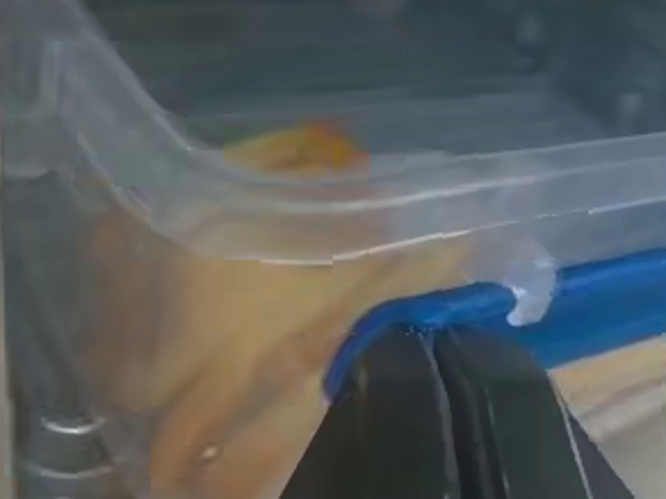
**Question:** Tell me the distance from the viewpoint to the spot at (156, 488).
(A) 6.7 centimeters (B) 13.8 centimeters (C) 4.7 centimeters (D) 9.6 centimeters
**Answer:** B

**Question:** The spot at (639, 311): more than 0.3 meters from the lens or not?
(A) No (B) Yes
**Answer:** A

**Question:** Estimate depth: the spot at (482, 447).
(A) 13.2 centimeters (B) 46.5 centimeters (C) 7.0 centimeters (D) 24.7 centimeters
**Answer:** C

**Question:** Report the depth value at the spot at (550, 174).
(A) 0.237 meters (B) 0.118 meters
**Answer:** B

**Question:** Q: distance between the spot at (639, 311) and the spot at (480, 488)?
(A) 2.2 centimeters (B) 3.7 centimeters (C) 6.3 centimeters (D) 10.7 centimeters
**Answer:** C

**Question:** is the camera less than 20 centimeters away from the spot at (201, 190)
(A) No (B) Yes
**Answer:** B

